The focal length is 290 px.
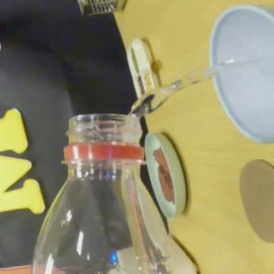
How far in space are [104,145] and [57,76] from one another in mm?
814

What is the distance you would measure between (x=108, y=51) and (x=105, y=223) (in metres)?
0.841

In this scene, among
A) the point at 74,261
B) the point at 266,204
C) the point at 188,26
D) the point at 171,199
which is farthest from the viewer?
the point at 171,199

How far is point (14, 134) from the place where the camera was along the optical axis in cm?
84.1

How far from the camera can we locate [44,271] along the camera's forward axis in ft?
0.286

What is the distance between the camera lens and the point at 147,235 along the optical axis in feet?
0.316

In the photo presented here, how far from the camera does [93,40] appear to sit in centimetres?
86.4

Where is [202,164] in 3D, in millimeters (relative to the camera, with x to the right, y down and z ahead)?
(114, 50, 499)

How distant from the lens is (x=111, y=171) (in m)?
0.101

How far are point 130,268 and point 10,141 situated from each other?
844 mm

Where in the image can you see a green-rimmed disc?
(165, 174)

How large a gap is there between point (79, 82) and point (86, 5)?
0.913 feet

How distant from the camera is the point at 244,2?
0.268 metres

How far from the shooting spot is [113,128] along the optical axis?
0.106m

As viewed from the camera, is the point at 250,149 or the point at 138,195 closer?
the point at 138,195

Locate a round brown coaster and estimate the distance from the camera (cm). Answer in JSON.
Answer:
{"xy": [266, 200], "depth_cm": 31.1}

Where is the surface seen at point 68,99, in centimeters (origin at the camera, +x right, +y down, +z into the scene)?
(-19.5, -13.2, 84.8)

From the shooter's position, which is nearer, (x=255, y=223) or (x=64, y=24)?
(x=255, y=223)

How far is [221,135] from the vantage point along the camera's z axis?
409 millimetres
